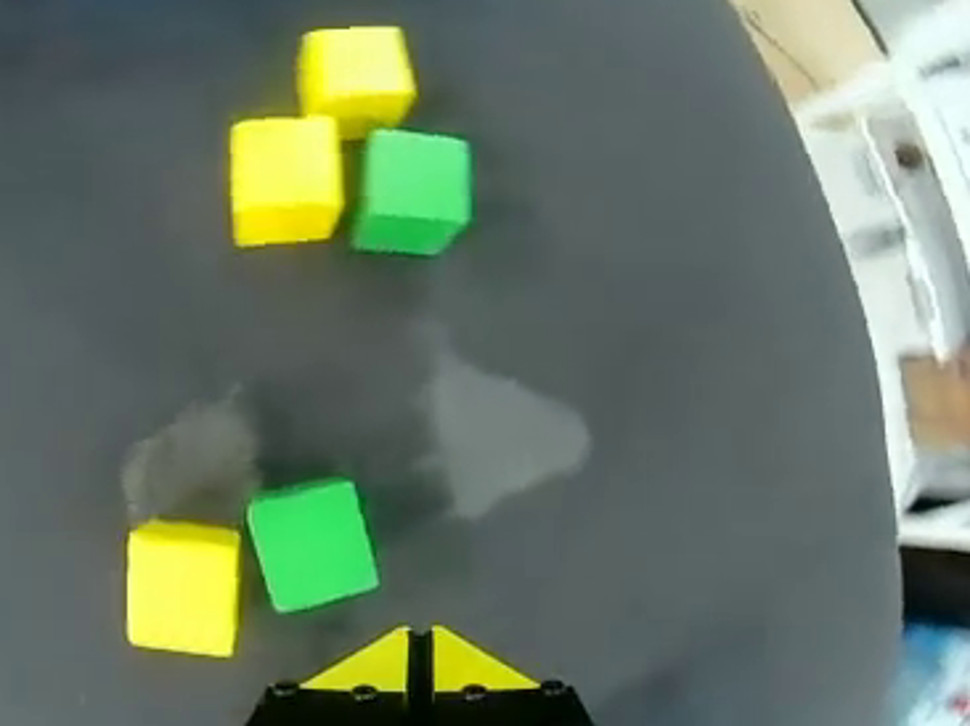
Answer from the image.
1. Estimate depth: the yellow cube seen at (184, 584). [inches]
5.2 inches
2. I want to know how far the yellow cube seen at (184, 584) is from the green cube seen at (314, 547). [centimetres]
3.7 centimetres
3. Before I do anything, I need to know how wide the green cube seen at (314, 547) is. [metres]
0.030 metres
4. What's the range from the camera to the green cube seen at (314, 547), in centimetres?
14.0 centimetres
